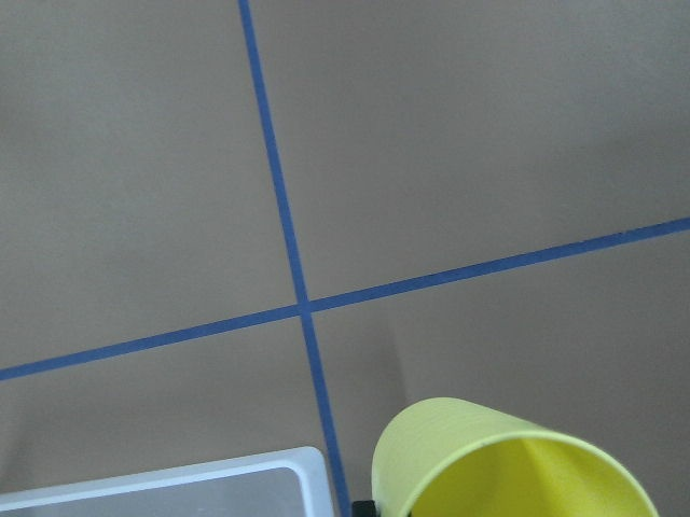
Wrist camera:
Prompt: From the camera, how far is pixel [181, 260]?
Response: 44.9 centimeters

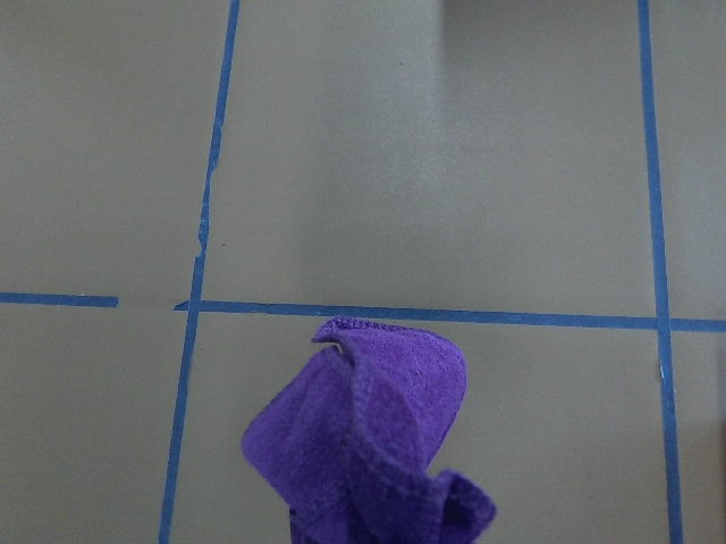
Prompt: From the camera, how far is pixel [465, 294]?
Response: 44.9 centimeters

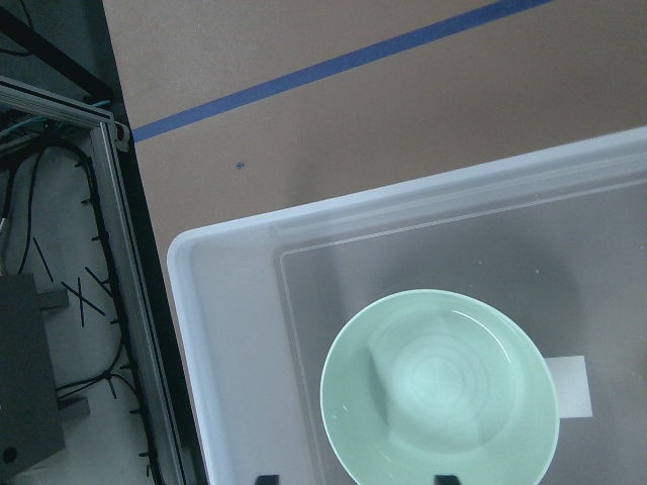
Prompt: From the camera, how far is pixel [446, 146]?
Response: 28.3 centimeters

